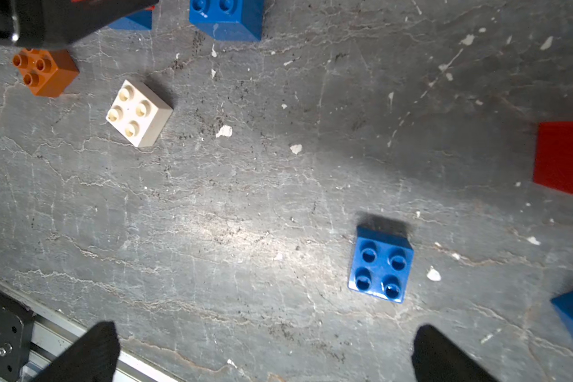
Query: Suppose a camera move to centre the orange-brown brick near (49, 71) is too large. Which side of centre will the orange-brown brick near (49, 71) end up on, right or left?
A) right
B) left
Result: A
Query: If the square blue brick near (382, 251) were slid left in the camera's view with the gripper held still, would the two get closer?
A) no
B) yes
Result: B
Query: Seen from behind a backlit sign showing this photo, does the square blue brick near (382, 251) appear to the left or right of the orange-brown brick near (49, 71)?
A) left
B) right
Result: A
